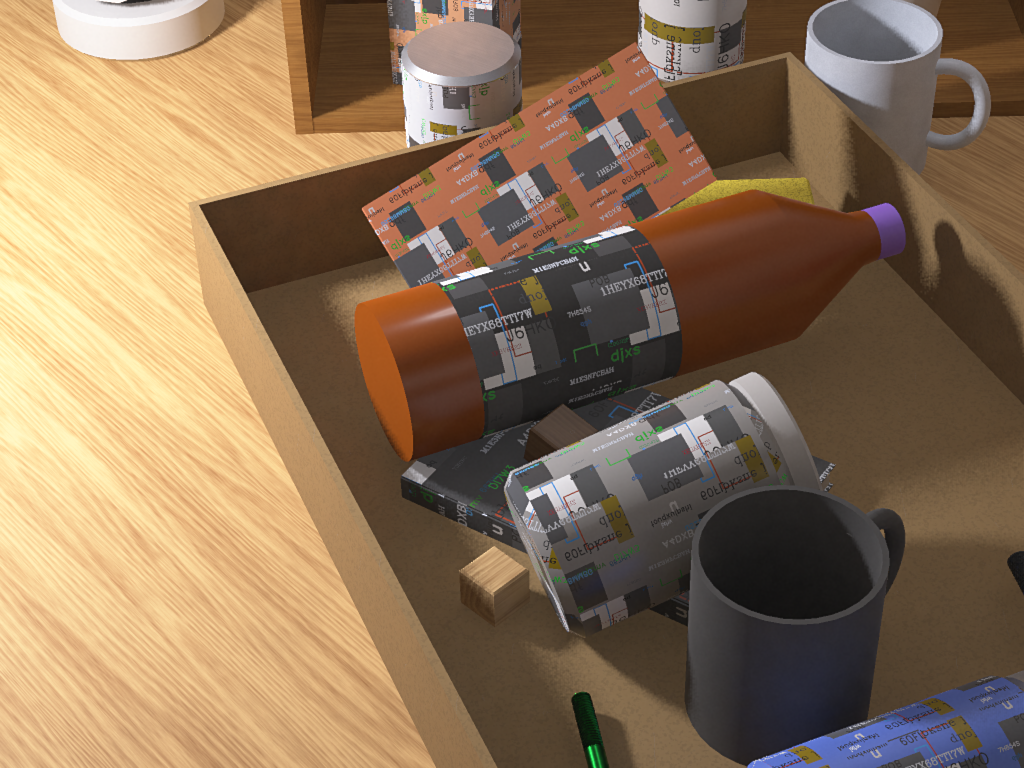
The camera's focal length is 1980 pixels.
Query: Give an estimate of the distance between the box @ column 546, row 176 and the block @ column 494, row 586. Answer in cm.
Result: approx. 26.5 cm
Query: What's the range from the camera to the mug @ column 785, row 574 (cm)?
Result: approx. 95.7 cm
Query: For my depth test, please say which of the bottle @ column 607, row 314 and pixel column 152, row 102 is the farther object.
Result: pixel column 152, row 102
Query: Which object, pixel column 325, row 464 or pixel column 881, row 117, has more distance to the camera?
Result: pixel column 881, row 117
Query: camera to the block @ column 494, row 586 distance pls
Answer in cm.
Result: approx. 98.2 cm
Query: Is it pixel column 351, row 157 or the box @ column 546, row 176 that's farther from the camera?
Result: pixel column 351, row 157
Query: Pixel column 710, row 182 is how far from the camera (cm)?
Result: approx. 113.4 cm
